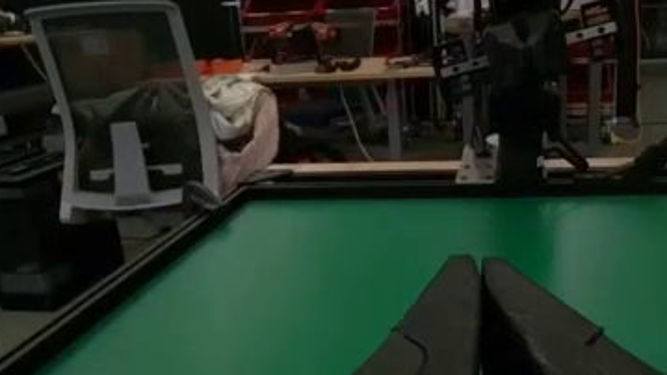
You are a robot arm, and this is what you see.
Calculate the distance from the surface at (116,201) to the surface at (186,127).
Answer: 0.32 metres.
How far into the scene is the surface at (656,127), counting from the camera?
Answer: 3.25 metres.
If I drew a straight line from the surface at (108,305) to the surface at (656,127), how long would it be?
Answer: 3.43 metres.
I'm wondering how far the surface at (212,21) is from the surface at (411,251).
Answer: 3.74 metres.
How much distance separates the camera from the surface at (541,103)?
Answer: 0.68 metres.
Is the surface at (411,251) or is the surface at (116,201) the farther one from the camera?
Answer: The surface at (116,201).
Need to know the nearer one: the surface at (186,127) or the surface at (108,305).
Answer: The surface at (108,305).
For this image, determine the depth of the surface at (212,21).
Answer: 4.06 metres.
